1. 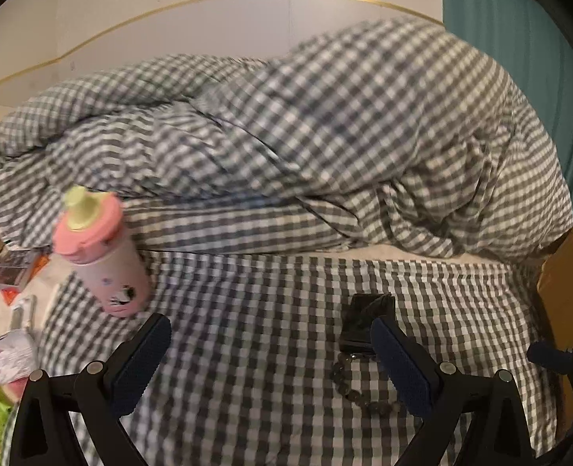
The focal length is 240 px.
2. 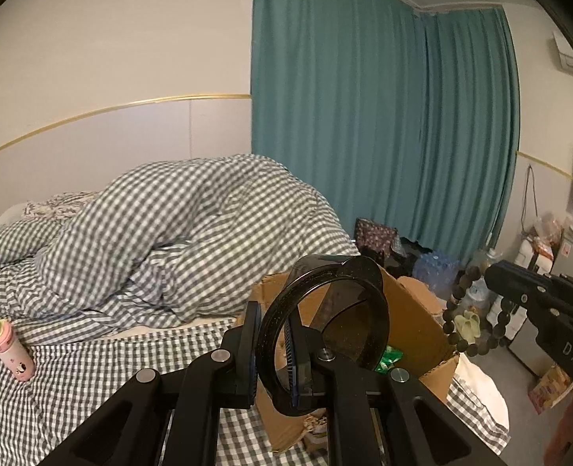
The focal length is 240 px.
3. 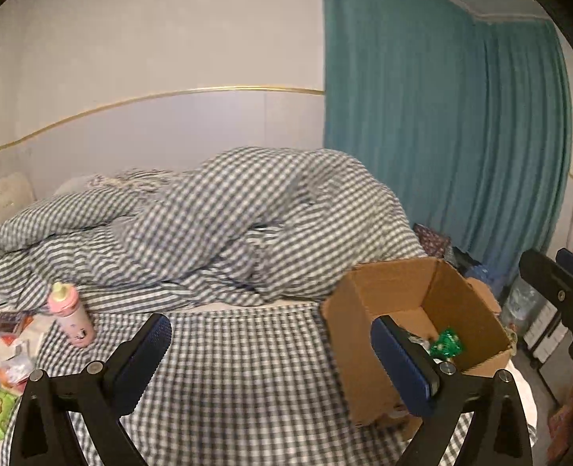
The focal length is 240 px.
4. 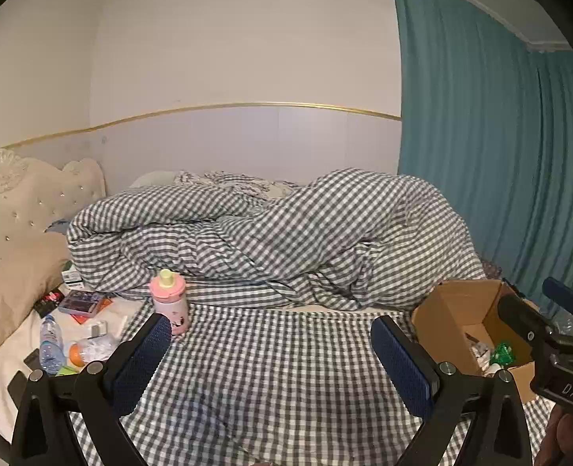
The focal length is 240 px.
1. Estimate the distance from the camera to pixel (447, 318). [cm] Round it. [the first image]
24
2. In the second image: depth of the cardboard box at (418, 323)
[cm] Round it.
34
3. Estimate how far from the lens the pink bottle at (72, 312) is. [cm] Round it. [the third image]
34
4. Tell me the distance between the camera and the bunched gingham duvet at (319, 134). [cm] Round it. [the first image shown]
23
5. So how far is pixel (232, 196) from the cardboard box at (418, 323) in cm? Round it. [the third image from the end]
48
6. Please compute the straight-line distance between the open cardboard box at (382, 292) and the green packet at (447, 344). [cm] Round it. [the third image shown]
19
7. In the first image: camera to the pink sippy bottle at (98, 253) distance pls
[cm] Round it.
17
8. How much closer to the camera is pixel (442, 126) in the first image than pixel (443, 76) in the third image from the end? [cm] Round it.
124
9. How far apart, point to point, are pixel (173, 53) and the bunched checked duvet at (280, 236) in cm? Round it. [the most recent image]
139
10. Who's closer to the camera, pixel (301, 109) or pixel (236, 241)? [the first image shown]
pixel (301, 109)
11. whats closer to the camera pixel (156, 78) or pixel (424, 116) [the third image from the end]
pixel (156, 78)
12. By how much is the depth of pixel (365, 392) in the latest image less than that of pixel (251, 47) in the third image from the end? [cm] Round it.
67
